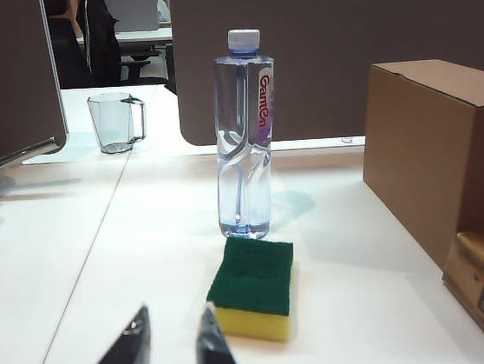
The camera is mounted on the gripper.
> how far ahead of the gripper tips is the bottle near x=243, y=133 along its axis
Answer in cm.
About 31.2 centimetres.
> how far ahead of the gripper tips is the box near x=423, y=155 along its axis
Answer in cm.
About 30.5 centimetres.
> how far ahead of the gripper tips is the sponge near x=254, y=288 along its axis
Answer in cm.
About 18.5 centimetres.
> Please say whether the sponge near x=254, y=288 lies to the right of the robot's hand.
yep
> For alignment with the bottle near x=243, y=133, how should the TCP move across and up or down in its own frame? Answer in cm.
The alignment correction needed for the bottle near x=243, y=133 in the gripper's own frame is 3.7 centimetres to the right and 9.2 centimetres down.
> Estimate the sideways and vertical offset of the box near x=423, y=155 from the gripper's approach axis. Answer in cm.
Aligning the claw with the box near x=423, y=155 in the gripper's own frame takes 22.6 centimetres to the right and 11.3 centimetres down.
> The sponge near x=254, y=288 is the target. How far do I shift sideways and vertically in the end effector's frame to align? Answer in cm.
The alignment correction needed for the sponge near x=254, y=288 in the end effector's frame is 4.3 centimetres to the right and 18.3 centimetres down.
